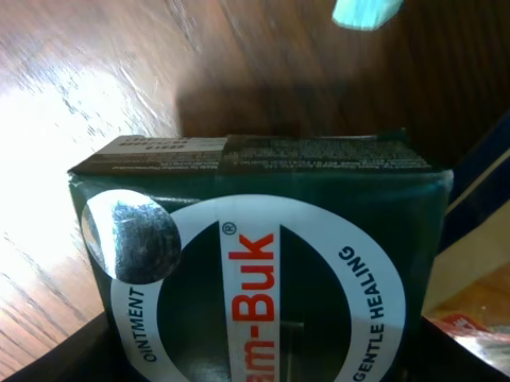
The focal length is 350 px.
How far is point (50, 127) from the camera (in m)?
0.092
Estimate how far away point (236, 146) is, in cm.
7.4
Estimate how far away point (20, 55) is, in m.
0.083
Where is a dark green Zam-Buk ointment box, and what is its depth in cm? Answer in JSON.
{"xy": [261, 237], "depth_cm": 6.3}
